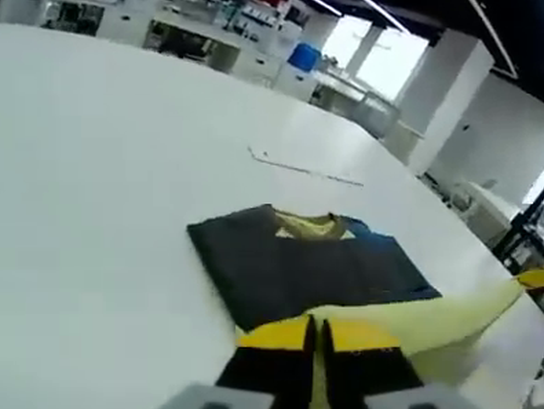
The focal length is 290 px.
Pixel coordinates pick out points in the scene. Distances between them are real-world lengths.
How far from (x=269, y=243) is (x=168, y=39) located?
3.295 m

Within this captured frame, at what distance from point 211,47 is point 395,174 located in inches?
113.96

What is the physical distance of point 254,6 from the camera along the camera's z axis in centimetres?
533.6

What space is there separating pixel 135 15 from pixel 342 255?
2.258 meters

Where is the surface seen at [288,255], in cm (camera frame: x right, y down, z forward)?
(1.9, 5.9, 33.5)

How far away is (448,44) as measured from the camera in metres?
3.644

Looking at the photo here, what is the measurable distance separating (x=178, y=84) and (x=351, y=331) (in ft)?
2.386

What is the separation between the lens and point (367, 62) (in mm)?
5893

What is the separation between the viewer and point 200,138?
490mm

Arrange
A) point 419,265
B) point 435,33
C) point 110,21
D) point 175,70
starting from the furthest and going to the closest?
point 435,33 > point 110,21 > point 175,70 > point 419,265

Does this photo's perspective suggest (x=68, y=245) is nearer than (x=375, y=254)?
Yes

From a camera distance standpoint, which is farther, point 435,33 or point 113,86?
point 435,33

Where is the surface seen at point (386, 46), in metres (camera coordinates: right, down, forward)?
(2.473, -3.597, 5.487)

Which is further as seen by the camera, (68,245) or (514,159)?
(514,159)

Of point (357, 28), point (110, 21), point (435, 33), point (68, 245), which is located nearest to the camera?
point (68, 245)

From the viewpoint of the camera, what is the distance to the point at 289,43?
7.757ft

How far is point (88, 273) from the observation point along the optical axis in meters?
0.209

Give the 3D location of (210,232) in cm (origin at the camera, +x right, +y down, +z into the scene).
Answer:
(-6.7, 3.0, 30.9)

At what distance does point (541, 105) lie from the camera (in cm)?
313.7

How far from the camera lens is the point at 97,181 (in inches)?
11.66

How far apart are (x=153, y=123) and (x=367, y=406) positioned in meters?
0.501

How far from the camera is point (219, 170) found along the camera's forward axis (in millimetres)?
436

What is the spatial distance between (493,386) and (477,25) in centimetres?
496.6
